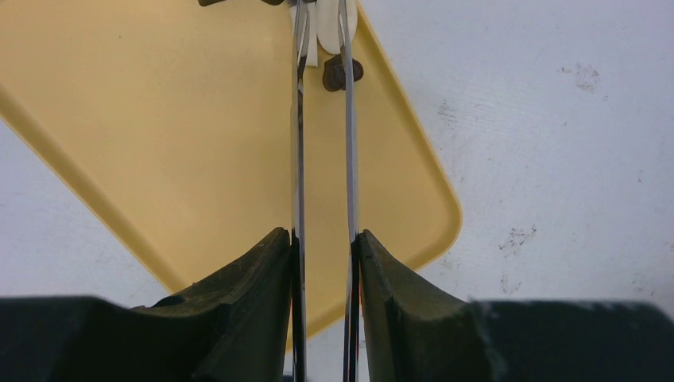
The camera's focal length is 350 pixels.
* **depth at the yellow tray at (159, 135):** 9.2 in
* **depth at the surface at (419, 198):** 10.9 in
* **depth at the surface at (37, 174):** 8.9 in
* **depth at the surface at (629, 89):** 11.2 in
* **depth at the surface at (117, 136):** 9.0 in
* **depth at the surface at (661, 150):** 12.1 in
